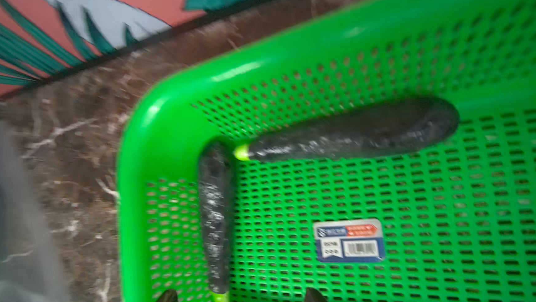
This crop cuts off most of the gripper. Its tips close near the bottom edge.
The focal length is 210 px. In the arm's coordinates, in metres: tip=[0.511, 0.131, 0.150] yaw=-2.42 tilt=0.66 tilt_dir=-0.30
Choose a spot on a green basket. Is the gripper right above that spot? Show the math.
Green basket: at (450, 44)
Spot straight below the gripper: (286, 245)
Gap right in the image ≈ 0.104 m
Gap up in the image ≈ 0.123 m
Image right, in the arm's axes = (cos(yaw), sin(yaw)) = (cos(-2.42), sin(-2.42)) = (-0.751, -0.661)
Image up, in the arm's axes = (-sin(yaw), cos(yaw)) = (0.661, -0.751)
Move = gap right × image right + gap up × image up = 0.104 × (-0.751, -0.661) + 0.123 × (0.661, -0.751) = (0.003, -0.161) m
Goal = tip + move = (0.511, 0.131) + (0.003, -0.161) = (0.514, -0.030) m
Length of the move = √(0.003² + (-0.161)²) = 0.161 m
Lined up (within 0.02 m)? 0.161 ≥ 0.02, so no
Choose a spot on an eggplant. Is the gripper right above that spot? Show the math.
Eggplant: at (390, 128)
Spot straight below the gripper: (286, 245)
Gap right in the image ≈ 0.084 m
Gap up in the image ≈ 0.090 m
Image right, in the arm's axes = (cos(yaw), sin(yaw)) = (cos(-2.42), sin(-2.42)) = (-0.751, -0.661)
Image up, in the arm's axes = (-sin(yaw), cos(yaw)) = (0.661, -0.751)
Move = gap right × image right + gap up × image up = 0.084 × (-0.751, -0.661) + 0.090 × (0.661, -0.751) = (-0.004, -0.123) m
Goal = tip + move = (0.511, 0.131) + (-0.004, -0.123) = (0.507, 0.008) m
Length of the move = √((-0.004)² + (-0.123)²) = 0.123 m
Lined up (within 0.02 m)? 0.123 ≥ 0.02, so no
